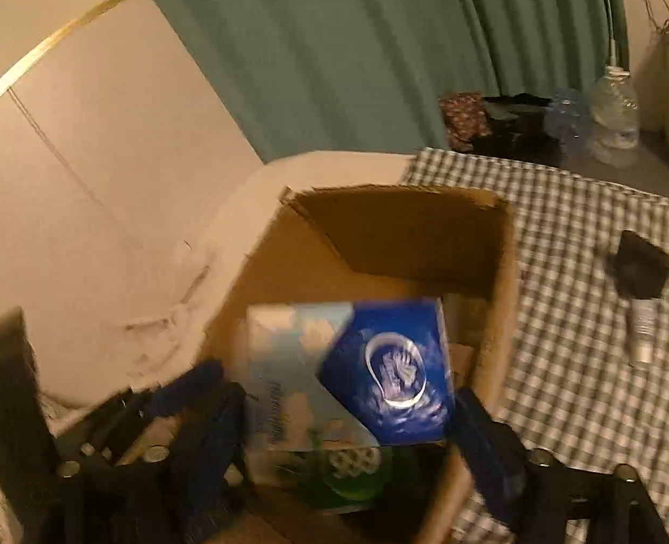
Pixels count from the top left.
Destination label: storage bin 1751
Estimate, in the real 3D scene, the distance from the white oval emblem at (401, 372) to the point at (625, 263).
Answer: About 31.5 cm.
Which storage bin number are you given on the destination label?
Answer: The label gives storage bin 1751.
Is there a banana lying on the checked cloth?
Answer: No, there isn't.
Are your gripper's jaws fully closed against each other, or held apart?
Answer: They are held apart, with a packet gripped between them.
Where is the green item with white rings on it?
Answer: It is in the cardboard box.
